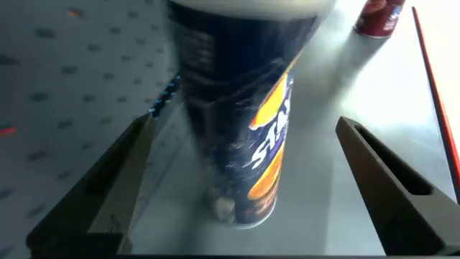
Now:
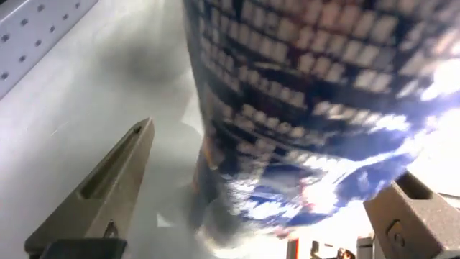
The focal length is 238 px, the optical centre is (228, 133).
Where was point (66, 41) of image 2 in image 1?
hidden
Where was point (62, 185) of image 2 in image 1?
[246, 238]
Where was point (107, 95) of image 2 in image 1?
hidden
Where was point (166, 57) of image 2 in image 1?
[304, 124]
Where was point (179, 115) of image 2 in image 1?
[331, 178]
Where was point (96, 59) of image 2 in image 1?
hidden
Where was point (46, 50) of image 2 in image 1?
hidden
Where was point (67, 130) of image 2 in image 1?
hidden
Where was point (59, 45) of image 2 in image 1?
hidden
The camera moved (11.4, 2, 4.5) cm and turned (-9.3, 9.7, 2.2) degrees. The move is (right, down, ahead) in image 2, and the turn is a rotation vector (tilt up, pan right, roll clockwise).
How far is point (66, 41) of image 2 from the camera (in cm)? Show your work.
Same point in image 1: hidden, so can't triangulate
Depth ≈ 27.1 cm
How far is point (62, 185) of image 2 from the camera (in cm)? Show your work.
Same point in image 1: (246, 238)
Lens distortion: small
Without the rotation = (246, 238) rotated by (9.3, -9.7, -2.2) degrees = (209, 195)
Shift in x = 209 − 62 = 147 px
Pixels from centre = 209 − 228 = -19 px
Depth = (focal length × move right − pixels from centre × move ahead) ÷ shift = (238 × 11.4 − (-19) × 4.5) ÷ 147 = (2713.2 − (-85.5)) ÷ 147 = 2798.7 ÷ 147 = 19.0 cm
